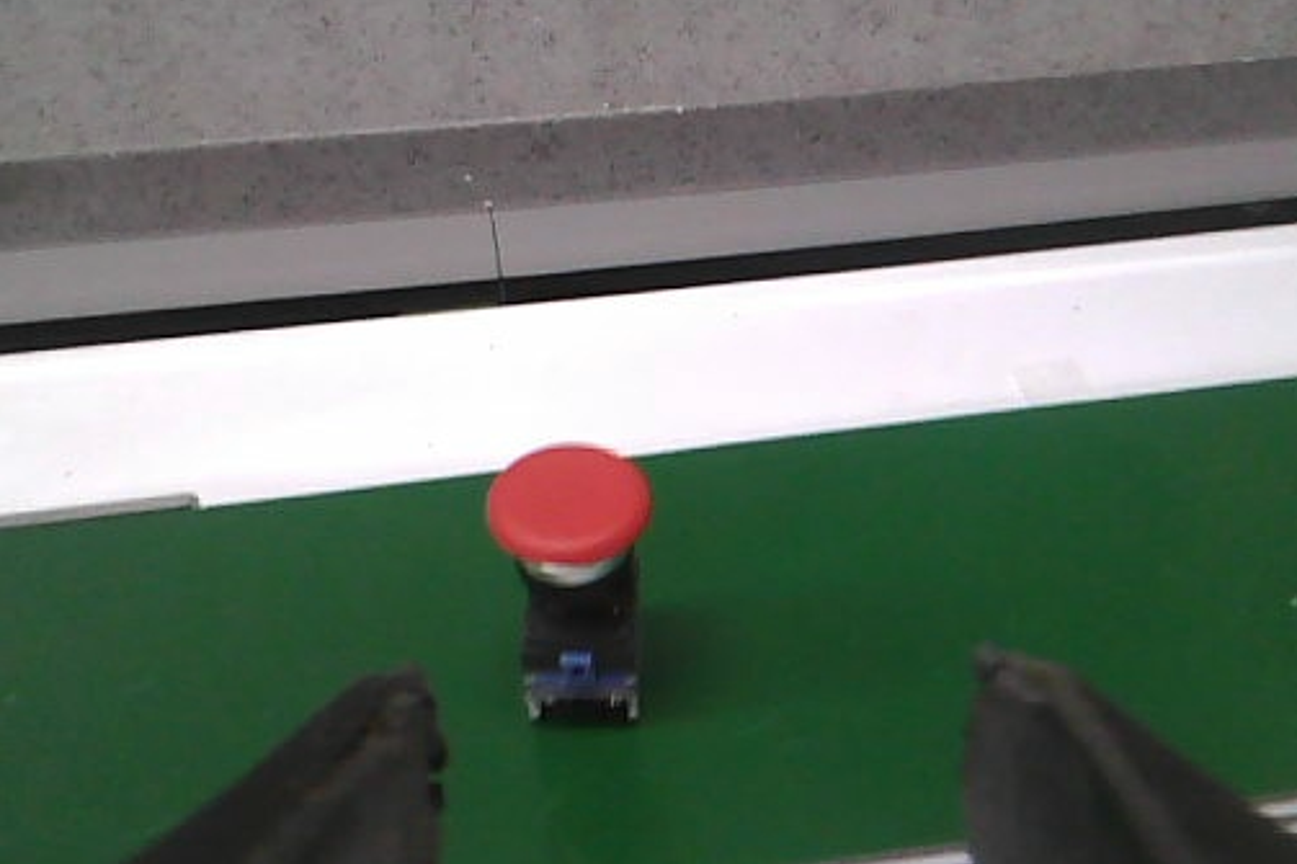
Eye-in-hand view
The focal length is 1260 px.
How wide does the hand have to open to take the red button at pixel [568, 504], in centimeters? Leave out the unit. Answer: 3.8
Do you think the green conveyor belt at pixel [1220, 553] or the red button at pixel [568, 504] is closer to the camera? Answer: red button
